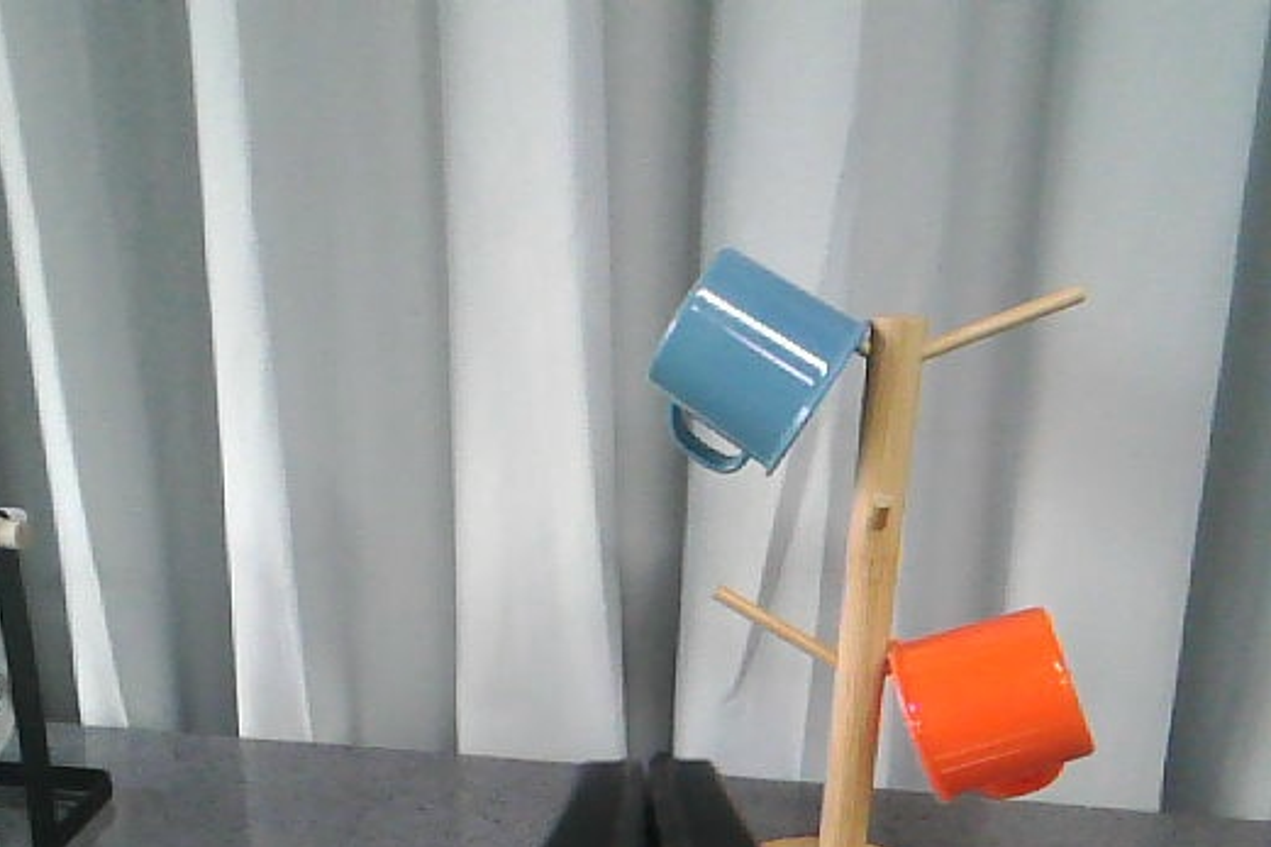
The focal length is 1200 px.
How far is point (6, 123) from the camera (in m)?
0.622
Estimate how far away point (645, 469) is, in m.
0.685
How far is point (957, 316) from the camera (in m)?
0.632
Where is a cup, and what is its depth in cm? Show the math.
Location: (750, 355)
Opposite edges: (676, 316), (811, 413)
Size in the image = sqrt((811 - 676)^2 + (413 - 316)^2) = 166 px
Real size: about 6.6 cm
Depth = focal length * real size / size in the image = 1200 * 6.6 / 166 = 47.7 cm
